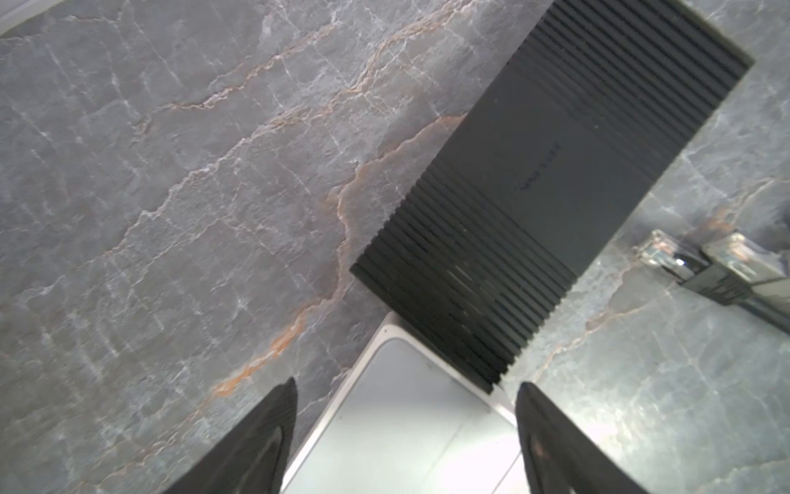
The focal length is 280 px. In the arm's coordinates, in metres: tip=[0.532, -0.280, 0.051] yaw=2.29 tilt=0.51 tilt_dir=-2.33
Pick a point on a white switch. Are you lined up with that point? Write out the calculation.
White switch: pixel (406, 427)
Where the gripper would land: (401, 367)
Error right in the picture ≈ 0.002 m
Error up in the picture ≈ -0.026 m
Picture right, in the arm's axes = (cos(yaw), sin(yaw)) = (cos(2.29), sin(2.29)) = (-0.659, 0.752)
Picture up, in the arm's axes = (-sin(yaw), cos(yaw)) = (-0.752, -0.659)
Move = error right × picture right + error up × picture up = 0.002 × (-0.659, 0.752) + (-0.026) × (-0.752, -0.659) = (0.018, 0.019) m
New position = tip + move = (0.532, -0.280) + (0.018, 0.019) = (0.550, -0.261) m
Distance to move = √(0.018² + 0.019²) = 0.026 m
Lined up (within 0.02 m)? 0.026 ≥ 0.02, so no
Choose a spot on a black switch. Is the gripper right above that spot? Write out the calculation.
Black switch: pixel (534, 192)
Where the gripper would land: (401, 367)
Error right in the picture ≈ 0.047 m
Error up in the picture ≈ 0.066 m
Picture right, in the arm's axes = (cos(yaw), sin(yaw)) = (cos(2.29), sin(2.29)) = (-0.659, 0.752)
Picture up, in the arm's axes = (-sin(yaw), cos(yaw)) = (-0.752, -0.659)
Move = error right × picture right + error up × picture up = 0.047 × (-0.659, 0.752) + 0.066 × (-0.752, -0.659) = (-0.081, -0.008) m
New position = tip + move = (0.532, -0.280) + (-0.081, -0.008) = (0.451, -0.288) m
Distance to move = √((-0.081)² + (-0.008)²) = 0.081 m
Lined up (within 0.02 m)? 0.081 ≥ 0.02, so no
